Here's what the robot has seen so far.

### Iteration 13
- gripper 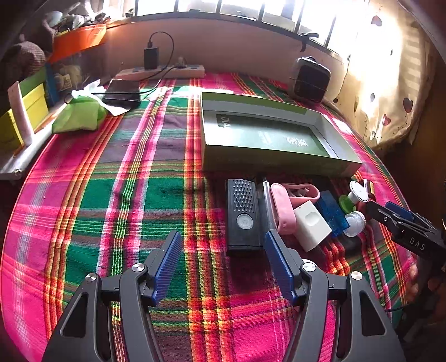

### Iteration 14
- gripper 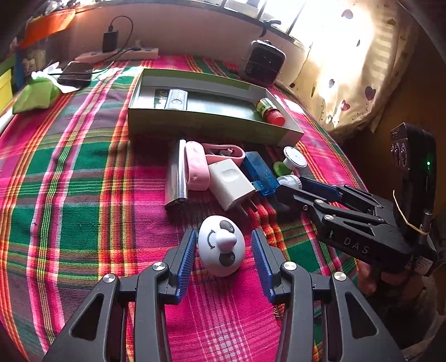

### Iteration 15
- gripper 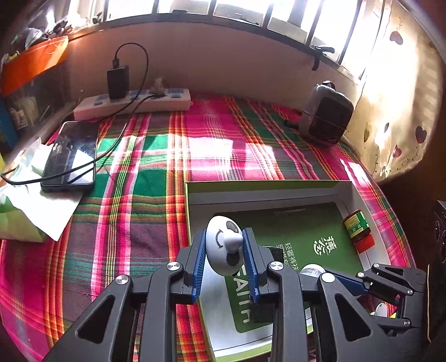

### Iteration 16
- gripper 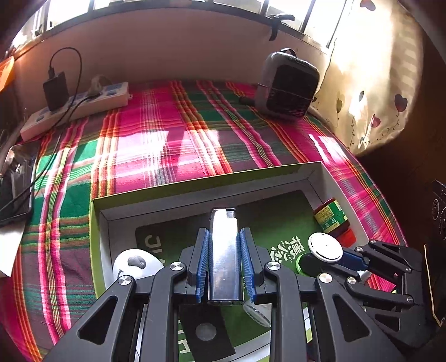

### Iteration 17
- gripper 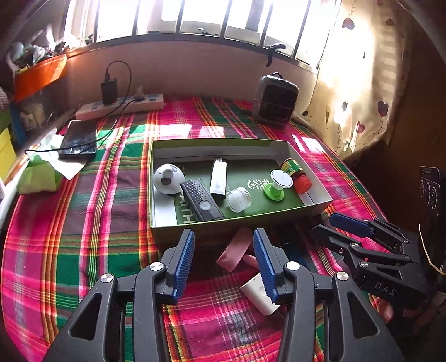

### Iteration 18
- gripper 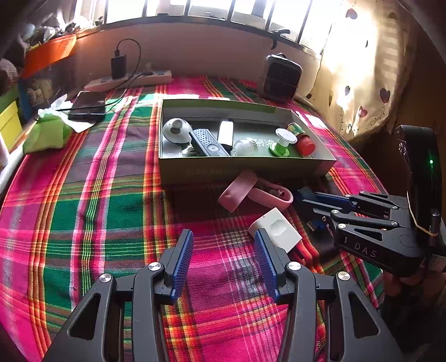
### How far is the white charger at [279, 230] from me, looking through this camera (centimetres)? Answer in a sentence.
The white charger at [279, 230] sits 14.0 centimetres from the camera.

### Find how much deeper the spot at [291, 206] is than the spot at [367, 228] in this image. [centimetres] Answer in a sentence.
The range offset of the spot at [291, 206] beyond the spot at [367, 228] is 9.2 centimetres.

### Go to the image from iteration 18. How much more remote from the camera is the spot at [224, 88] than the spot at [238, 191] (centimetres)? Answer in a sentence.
The spot at [224, 88] is farther from the camera than the spot at [238, 191] by 26.8 centimetres.

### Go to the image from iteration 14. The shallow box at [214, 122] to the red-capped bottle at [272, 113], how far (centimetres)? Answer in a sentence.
The distance separating the shallow box at [214, 122] and the red-capped bottle at [272, 113] is roughly 12.7 centimetres.

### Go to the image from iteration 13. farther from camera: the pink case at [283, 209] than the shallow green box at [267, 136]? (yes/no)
no

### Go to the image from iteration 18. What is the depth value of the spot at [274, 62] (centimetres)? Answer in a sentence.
Measured from the camera, the spot at [274, 62] is 34.6 centimetres away.

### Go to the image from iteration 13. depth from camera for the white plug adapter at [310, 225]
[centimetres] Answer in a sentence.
The camera is separated from the white plug adapter at [310, 225] by 13.7 centimetres.

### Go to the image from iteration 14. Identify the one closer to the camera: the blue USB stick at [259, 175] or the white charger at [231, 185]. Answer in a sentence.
Of the blue USB stick at [259, 175] and the white charger at [231, 185], the shallower in depth is the white charger.

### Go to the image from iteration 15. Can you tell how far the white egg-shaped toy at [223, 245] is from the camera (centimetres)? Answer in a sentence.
The white egg-shaped toy at [223, 245] lies at roughly 10.9 centimetres from the camera.

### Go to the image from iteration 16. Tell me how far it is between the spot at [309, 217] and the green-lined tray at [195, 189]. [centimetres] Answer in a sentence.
Measured point to point, the spot at [309, 217] and the green-lined tray at [195, 189] are 13.1 centimetres apart.

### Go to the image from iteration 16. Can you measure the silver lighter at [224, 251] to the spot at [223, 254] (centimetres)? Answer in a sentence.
Between the silver lighter at [224, 251] and the spot at [223, 254], the distance is 0.3 centimetres.

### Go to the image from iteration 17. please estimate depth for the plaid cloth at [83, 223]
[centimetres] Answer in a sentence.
Measured from the camera, the plaid cloth at [83, 223] is 15.8 centimetres away.

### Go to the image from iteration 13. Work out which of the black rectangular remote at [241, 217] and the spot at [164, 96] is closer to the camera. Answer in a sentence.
Of the black rectangular remote at [241, 217] and the spot at [164, 96], the one in front from the camera's view is the black rectangular remote at [241, 217].

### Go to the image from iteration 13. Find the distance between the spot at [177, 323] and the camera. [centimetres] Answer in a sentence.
From the look of it, the spot at [177, 323] is 9.1 centimetres from the camera.

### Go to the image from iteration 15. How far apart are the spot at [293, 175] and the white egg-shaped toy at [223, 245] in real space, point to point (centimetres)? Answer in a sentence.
The estimated distance from the white egg-shaped toy at [223, 245] to the spot at [293, 175] is 18.3 centimetres.

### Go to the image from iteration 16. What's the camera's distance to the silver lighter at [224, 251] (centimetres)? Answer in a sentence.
Looking through the camera, the silver lighter at [224, 251] is about 11.3 centimetres away.

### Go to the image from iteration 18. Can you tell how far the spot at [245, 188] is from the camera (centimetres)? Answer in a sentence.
The scene depth at the spot at [245, 188] is 16.1 centimetres.

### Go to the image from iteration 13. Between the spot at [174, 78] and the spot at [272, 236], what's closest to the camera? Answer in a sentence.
Of the spot at [174, 78] and the spot at [272, 236], the shallower in depth is the spot at [272, 236].

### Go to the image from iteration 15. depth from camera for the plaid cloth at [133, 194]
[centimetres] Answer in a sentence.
The plaid cloth at [133, 194] has a depth from the camera of 16.8 centimetres.

